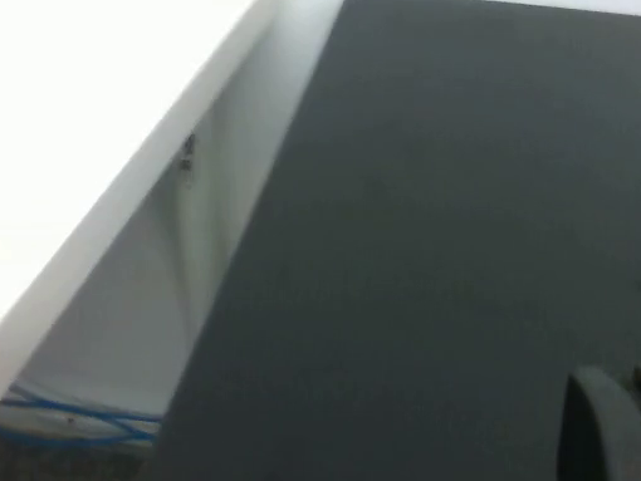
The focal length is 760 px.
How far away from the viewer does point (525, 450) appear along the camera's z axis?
11.16 inches

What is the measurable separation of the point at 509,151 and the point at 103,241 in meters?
0.23

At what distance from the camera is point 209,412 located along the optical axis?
0.29 metres

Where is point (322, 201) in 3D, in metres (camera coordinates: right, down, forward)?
(0.001, -0.020, 0.397)

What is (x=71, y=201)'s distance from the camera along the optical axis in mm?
363

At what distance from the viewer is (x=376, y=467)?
276 millimetres

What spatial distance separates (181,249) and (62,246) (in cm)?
29.1

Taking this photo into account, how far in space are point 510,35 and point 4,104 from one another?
0.34m

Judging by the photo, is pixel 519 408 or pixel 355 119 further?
pixel 355 119

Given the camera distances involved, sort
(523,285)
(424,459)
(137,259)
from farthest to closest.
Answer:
(137,259) > (523,285) > (424,459)

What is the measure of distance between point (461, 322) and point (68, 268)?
177mm

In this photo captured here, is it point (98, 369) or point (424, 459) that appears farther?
point (98, 369)

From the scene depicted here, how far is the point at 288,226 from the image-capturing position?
1.247ft

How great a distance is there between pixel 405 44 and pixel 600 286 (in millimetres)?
253

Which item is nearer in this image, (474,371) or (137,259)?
(474,371)

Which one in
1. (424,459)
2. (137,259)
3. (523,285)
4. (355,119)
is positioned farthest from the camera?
(137,259)

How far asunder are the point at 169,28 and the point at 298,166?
15.6cm

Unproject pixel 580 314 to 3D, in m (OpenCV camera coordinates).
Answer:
(0.115, 0.033, 0.338)

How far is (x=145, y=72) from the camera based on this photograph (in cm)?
45.9

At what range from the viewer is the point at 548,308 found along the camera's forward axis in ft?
1.12

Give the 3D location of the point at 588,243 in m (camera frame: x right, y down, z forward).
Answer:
(0.132, 0.001, 0.376)

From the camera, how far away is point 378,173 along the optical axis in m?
0.42

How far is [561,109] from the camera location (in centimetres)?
47.2
